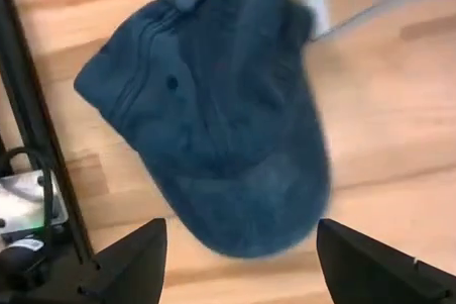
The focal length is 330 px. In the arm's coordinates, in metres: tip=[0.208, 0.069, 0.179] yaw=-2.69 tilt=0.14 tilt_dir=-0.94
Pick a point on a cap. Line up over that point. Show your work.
Cap: pixel (221, 141)
Where the gripper would land: (233, 165)
Offset right in the image ≈ -0.008 m
Offset up in the image ≈ 0.017 m
Image right, in the arm's axes = (cos(yaw), sin(yaw)) = (cos(-2.69), sin(-2.69)) = (-0.900, -0.436)
Image up, in the arm's axes = (-sin(yaw), cos(yaw)) = (0.436, -0.900)
Move = offset right · image right + offset up · image up = -0.008 · (-0.900, -0.436) + 0.017 · (0.436, -0.900) = (0.015, -0.012) m
Target = tip + move = (0.208, 0.069) + (0.015, -0.012) = (0.223, 0.057) m
Distance to move = √(0.015² + (-0.012)²) = 0.019 m
Lined up to begin with (within 0.02 m)? 0.019 < 0.02, so yes
